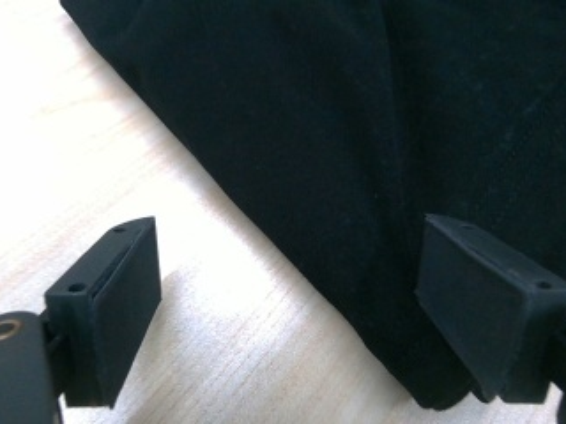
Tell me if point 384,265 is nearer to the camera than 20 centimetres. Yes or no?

yes

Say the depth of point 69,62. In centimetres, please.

16.1 centimetres

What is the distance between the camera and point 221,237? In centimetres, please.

13.1 centimetres

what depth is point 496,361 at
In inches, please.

2.9 inches

